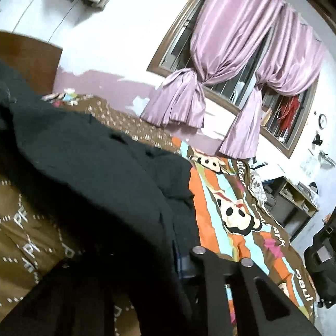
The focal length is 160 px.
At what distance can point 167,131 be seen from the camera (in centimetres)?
132.9

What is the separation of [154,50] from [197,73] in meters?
0.405

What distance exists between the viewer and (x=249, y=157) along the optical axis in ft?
4.457

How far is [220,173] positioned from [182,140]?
47.9cm

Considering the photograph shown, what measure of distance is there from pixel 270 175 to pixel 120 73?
154.2cm

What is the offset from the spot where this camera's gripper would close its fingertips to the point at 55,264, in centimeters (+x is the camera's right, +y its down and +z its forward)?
(-15.9, 9.7, 3.3)

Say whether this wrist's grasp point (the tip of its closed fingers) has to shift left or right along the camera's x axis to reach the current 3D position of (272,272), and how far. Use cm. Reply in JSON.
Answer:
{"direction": "right", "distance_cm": 38.4}

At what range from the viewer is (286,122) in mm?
1310

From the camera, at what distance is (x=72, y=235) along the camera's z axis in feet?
0.693

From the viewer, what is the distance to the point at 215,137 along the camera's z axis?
1365 millimetres

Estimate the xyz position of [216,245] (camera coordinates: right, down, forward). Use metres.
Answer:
(0.110, 0.166, 0.307)

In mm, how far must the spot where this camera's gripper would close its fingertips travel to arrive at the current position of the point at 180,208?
202

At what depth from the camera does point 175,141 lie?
3.618 ft

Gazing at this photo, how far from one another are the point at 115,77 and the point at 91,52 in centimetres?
36.1

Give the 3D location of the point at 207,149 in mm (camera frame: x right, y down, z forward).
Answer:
(360, -174, 1404)

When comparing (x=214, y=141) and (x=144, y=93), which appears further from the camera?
(x=214, y=141)

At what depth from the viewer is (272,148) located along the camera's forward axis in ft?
4.590

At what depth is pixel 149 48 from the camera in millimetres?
1047

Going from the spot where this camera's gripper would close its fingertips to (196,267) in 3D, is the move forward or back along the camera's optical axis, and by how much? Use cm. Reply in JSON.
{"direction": "back", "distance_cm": 5.5}

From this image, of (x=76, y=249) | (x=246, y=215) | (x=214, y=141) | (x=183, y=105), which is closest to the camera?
(x=76, y=249)

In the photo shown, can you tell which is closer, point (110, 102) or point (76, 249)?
point (76, 249)

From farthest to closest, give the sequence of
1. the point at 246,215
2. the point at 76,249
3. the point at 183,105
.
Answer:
1. the point at 183,105
2. the point at 246,215
3. the point at 76,249

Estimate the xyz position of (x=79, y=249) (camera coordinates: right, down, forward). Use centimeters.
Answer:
(-14.1, 12.9, 20.1)

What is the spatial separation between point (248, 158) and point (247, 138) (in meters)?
0.227

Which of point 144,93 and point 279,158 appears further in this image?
point 279,158

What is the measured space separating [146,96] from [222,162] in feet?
2.699

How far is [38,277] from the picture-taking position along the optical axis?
11.6cm
